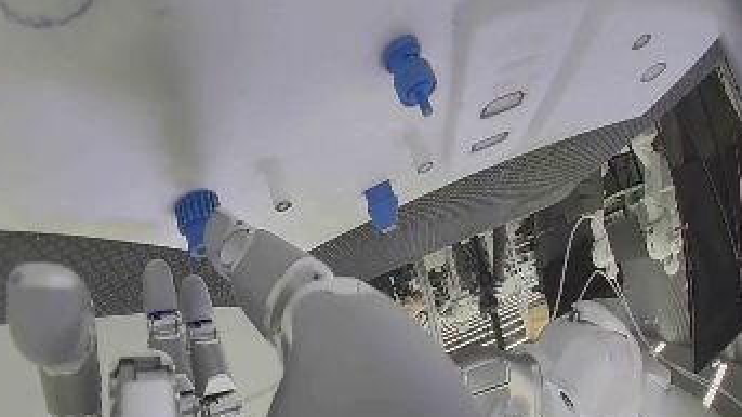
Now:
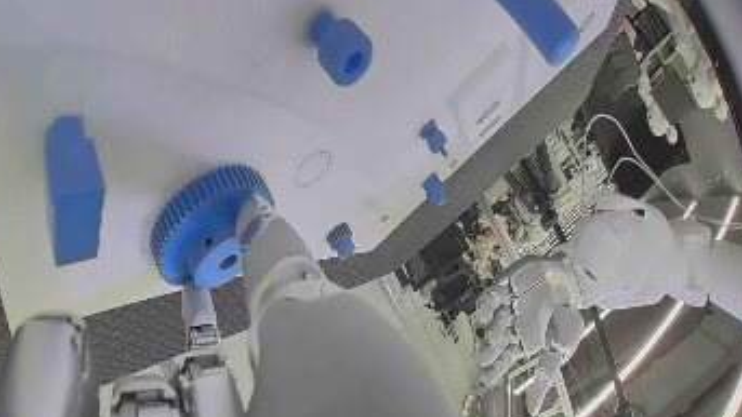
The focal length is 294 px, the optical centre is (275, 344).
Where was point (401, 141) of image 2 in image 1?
[346, 38]
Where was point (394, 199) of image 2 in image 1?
[318, 192]
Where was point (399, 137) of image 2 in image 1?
[342, 15]
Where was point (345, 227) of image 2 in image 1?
[211, 197]
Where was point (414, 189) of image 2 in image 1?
[353, 190]
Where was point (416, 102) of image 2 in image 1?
out of view
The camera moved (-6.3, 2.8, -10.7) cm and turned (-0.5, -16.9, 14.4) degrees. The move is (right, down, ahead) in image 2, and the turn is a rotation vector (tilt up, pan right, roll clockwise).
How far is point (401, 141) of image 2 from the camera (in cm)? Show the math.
Same point in image 1: (346, 38)
Lens distortion: too large to triangulate
Depth ≈ 17.0 cm
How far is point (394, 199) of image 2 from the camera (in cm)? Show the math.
Same point in image 1: (318, 192)
Lens distortion: too large to triangulate
Depth ≈ 26.3 cm
